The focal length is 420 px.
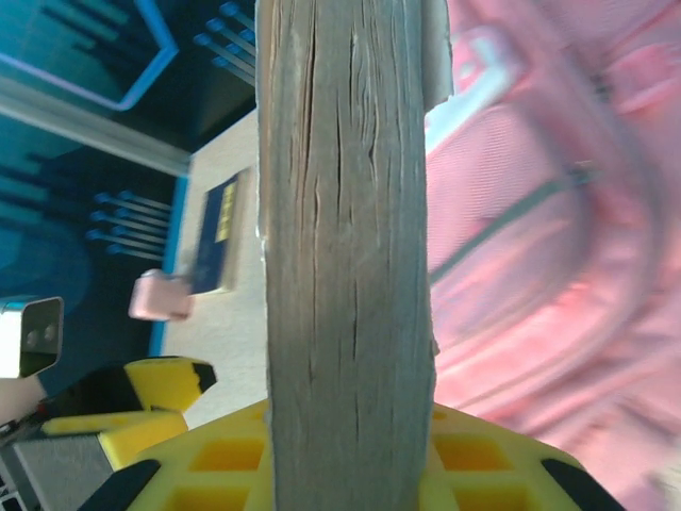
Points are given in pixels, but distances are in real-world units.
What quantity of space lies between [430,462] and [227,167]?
711 mm

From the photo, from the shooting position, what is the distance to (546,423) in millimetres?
217

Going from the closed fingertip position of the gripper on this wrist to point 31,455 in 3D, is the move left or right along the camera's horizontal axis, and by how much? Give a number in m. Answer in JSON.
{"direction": "left", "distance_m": 0.137}

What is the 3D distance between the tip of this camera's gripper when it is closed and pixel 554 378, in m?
0.170

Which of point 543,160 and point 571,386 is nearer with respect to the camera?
point 571,386

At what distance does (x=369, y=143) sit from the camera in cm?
6.0

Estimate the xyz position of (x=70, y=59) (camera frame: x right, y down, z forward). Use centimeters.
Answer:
(-41.9, -31.0, 63.6)

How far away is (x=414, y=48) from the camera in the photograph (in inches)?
2.51

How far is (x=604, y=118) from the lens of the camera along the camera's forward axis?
22.9 centimetres

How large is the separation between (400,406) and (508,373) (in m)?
0.199

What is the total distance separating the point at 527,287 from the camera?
0.773ft

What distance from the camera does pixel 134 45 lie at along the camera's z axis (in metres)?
0.598

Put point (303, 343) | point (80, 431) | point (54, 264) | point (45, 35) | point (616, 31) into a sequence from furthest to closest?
1. point (54, 264)
2. point (45, 35)
3. point (616, 31)
4. point (80, 431)
5. point (303, 343)

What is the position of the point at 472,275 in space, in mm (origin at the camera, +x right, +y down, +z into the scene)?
(83, 10, 263)

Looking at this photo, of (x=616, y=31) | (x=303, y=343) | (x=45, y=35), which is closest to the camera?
(x=303, y=343)

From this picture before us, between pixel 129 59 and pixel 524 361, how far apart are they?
26.91 inches

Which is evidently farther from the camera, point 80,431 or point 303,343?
point 80,431

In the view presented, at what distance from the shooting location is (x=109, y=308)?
0.770 meters

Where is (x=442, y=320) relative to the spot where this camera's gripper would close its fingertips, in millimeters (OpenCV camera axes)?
(64, 5, 178)

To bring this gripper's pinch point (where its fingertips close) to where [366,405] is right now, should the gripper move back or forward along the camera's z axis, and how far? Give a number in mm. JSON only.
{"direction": "back", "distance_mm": 36}

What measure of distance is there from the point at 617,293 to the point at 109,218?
835 mm

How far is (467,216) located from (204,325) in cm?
48.9

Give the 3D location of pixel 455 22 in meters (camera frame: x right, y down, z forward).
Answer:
(0.089, -0.186, 0.325)

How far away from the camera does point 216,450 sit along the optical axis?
69mm

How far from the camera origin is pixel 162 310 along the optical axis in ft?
2.156

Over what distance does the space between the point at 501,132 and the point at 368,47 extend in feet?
0.776

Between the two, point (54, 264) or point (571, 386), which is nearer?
point (571, 386)
